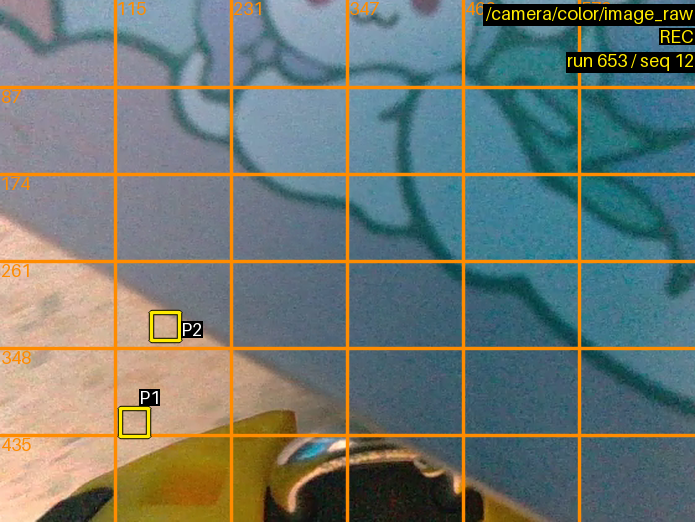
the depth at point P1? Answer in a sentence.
Its depth is about 10.5 cm.

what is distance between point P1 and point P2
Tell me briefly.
Roughly 2.1 cm in a straight line.

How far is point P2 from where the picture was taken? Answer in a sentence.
It's 10.6 cm away.

